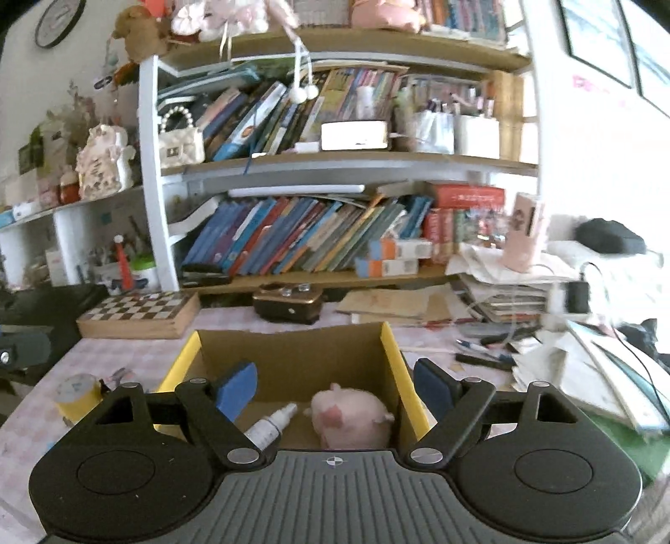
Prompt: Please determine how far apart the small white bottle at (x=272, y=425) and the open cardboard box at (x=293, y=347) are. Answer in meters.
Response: 0.097 m

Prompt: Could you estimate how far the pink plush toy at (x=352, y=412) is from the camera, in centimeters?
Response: 28.7 cm

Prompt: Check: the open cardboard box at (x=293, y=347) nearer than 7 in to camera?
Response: No

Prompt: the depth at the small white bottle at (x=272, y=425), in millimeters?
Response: 330 mm

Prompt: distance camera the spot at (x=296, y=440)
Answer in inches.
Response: 13.4 in

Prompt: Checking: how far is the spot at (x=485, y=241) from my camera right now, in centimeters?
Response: 71.9 cm

